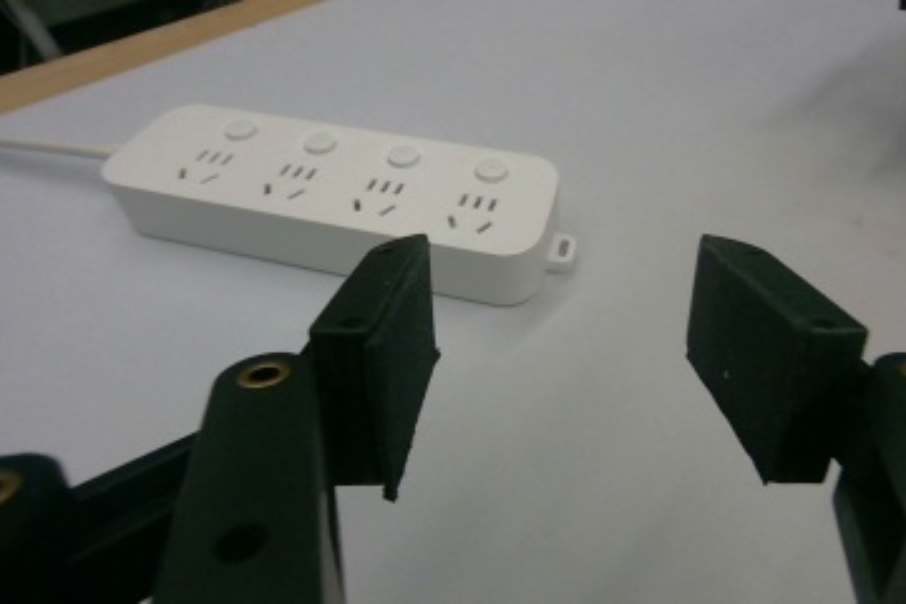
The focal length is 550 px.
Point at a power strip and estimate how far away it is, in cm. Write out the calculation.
Position in the image: (273, 187)
Opposite edges: (107, 162), (574, 240)
Span in pixels = √((574 − 107)² + (240 − 162)²) = 473 px
True span ≈ 21.5 cm
Depth = focal length × true span ÷ span in pixels = 550 × 21.5 ÷ 473 = 25.0 cm
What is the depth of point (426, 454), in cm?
19.5
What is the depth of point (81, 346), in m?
0.220
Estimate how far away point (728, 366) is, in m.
0.098
